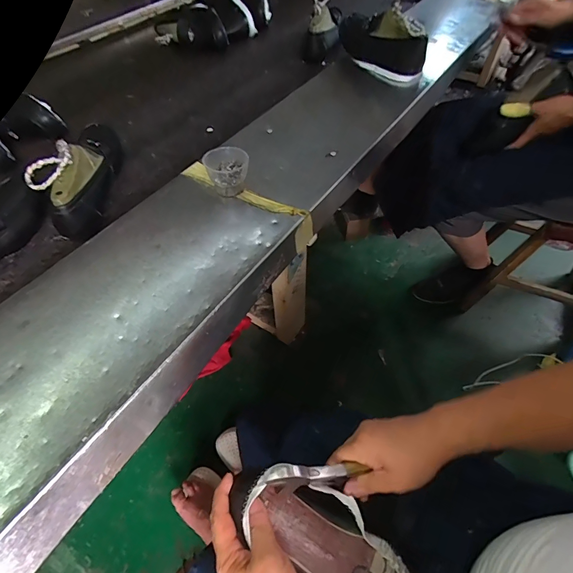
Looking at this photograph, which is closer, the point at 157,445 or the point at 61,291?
the point at 61,291

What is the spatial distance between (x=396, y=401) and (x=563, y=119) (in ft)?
2.607

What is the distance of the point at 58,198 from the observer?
0.498m

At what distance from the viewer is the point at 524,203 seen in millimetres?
817

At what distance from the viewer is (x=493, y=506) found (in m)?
0.407

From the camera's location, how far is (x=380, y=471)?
374mm

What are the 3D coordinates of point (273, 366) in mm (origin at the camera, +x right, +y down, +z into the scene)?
(-38, 244, 1098)

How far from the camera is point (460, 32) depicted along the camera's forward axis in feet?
2.992

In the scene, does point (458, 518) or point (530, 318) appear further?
point (530, 318)

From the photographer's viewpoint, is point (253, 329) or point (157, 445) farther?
point (253, 329)

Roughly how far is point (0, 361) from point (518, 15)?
1.168 m

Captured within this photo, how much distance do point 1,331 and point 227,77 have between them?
712 millimetres

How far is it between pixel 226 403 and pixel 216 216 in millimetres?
694

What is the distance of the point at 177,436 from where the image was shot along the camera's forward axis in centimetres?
98.8

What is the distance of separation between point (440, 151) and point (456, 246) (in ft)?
1.017

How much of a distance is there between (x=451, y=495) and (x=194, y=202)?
50.6 centimetres

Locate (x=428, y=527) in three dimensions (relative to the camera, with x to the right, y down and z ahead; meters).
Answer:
(0.159, 0.270, 0.405)

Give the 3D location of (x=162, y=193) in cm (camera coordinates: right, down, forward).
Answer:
(-18.8, -14.2, 55.0)

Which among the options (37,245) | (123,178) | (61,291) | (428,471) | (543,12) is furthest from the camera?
(543,12)

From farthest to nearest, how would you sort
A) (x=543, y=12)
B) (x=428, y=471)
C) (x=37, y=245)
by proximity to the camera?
(x=543, y=12)
(x=37, y=245)
(x=428, y=471)

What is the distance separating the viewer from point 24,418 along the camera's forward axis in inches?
13.83

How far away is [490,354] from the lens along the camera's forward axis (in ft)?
3.743

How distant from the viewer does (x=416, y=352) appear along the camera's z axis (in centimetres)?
114.6
